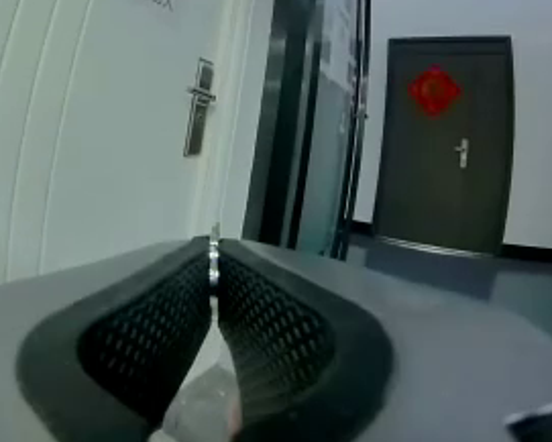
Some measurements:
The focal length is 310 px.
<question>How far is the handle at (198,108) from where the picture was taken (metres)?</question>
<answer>Its depth is about 0.920m.</answer>
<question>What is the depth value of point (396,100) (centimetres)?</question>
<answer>Approximately 329.0cm.</answer>
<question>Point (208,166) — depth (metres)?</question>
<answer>Around 1.017m.</answer>
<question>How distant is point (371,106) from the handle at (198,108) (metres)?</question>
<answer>Around 3.001m.</answer>
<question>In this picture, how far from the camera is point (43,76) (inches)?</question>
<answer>It's roughly 18.5in from the lens.</answer>
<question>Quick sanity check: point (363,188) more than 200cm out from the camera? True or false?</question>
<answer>true</answer>
